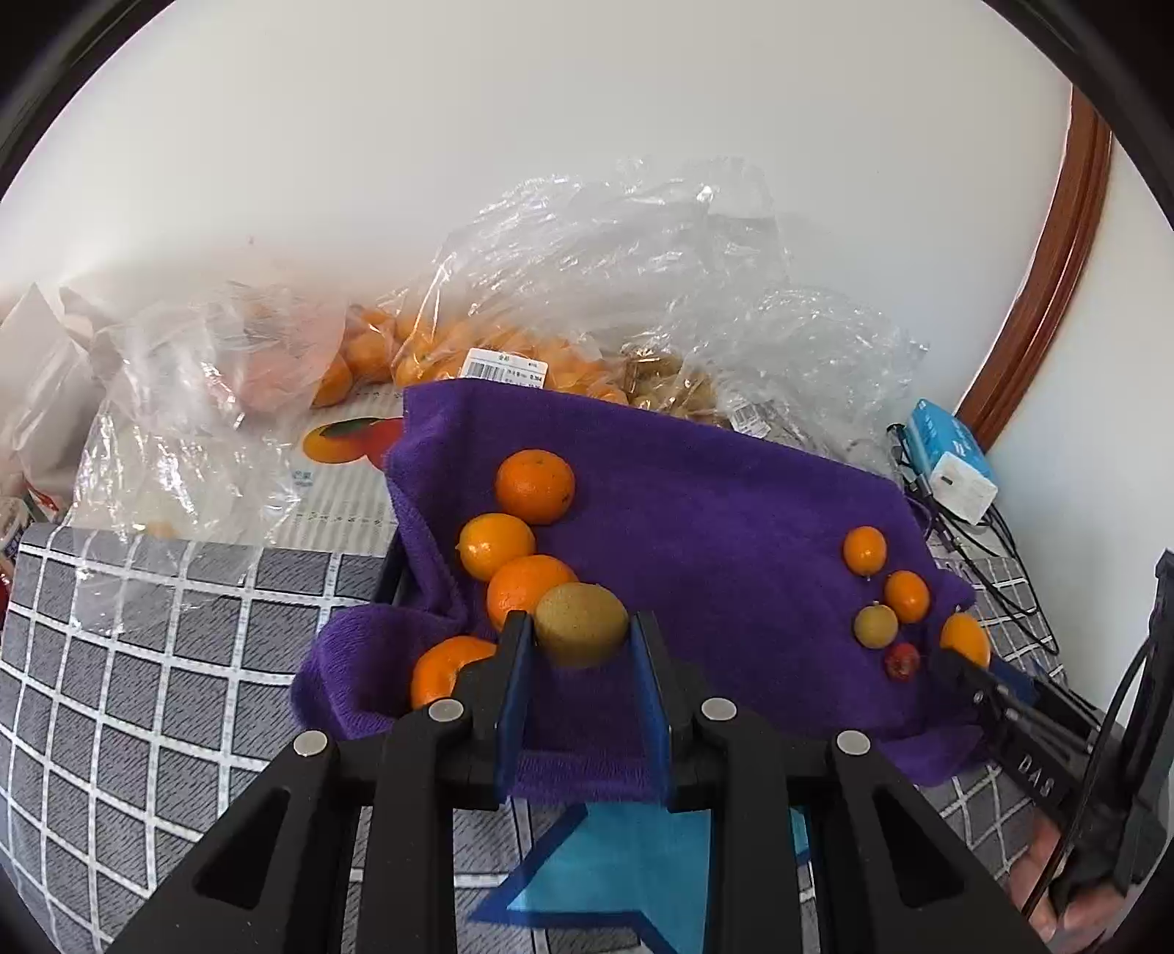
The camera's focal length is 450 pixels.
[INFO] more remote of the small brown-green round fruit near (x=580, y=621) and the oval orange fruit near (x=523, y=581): the oval orange fruit
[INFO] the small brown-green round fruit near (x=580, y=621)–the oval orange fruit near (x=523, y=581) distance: 6 cm
